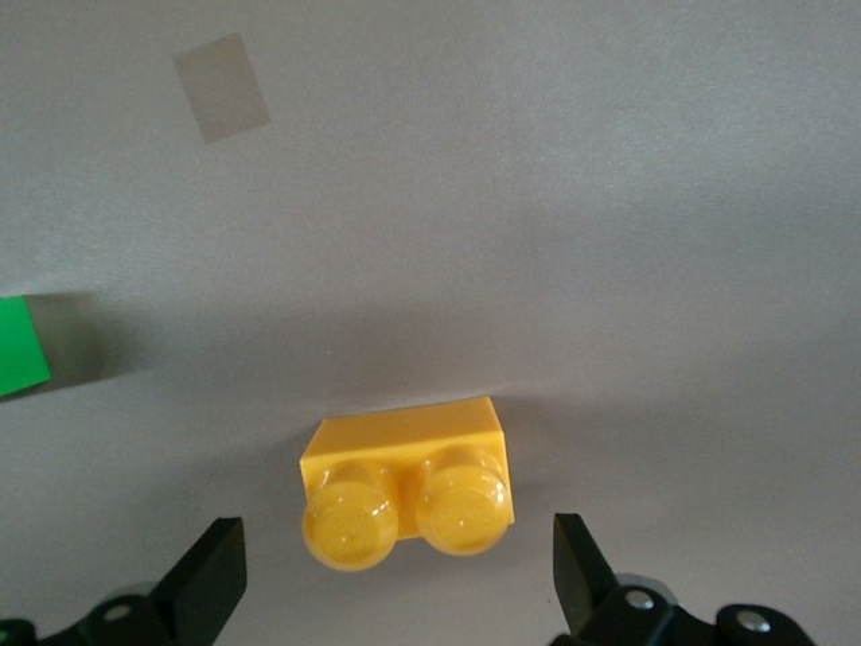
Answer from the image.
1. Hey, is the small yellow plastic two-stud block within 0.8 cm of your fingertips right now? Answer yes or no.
no
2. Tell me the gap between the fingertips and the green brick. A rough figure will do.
about 14 cm
